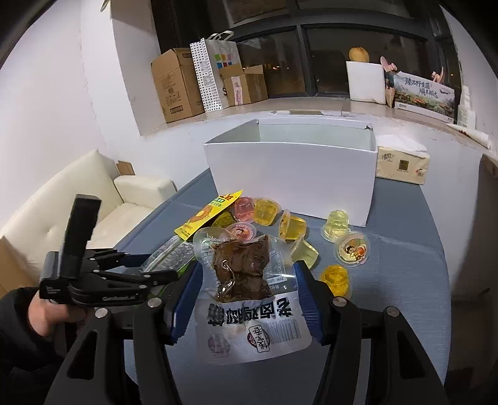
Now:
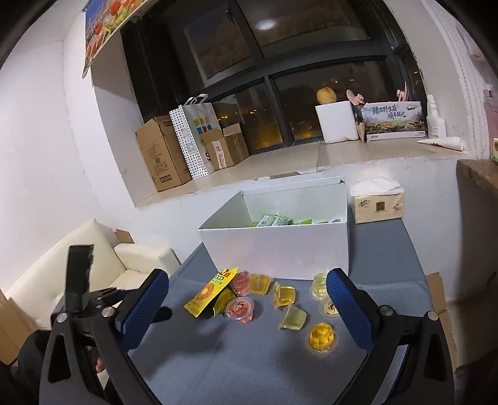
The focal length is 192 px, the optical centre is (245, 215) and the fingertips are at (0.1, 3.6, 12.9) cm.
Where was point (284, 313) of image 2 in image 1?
[292, 247]
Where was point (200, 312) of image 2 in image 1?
[191, 234]
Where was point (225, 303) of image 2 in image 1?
[222, 227]
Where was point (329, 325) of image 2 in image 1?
[344, 270]
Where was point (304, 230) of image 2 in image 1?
[328, 152]
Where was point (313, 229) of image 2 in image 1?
[338, 153]
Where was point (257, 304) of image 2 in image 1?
[259, 233]
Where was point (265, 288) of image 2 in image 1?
[270, 218]
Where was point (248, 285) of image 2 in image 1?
[251, 213]
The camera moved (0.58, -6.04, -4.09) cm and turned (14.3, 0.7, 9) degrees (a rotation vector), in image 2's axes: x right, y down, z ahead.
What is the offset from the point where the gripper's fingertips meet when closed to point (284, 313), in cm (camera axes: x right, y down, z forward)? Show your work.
In image 1: (292, 247)
Lens distortion: too large to triangulate
Depth by eye: about 26.6 cm
Right of the camera: about 6.1 cm
Down from the camera: about 15.2 cm
From the fingertips = (right, down, depth) - fingertips = (6.1, 15.2, 26.6) - (0.1, 3.6, 12.9) = (6.0, 11.6, 13.7) cm
Between the fingers? no
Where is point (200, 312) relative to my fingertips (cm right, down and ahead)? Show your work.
In image 1: (191, 234)
Lens distortion: too large to triangulate
Depth by eye: about 29.7 cm
Right of the camera: about -7.9 cm
Down from the camera: about 16.8 cm
From the fingertips = (right, down, depth) - fingertips = (-7.9, 16.8, 29.7) - (0.1, 3.6, 12.9) = (-8.0, 13.2, 16.8) cm
Between the fingers? no
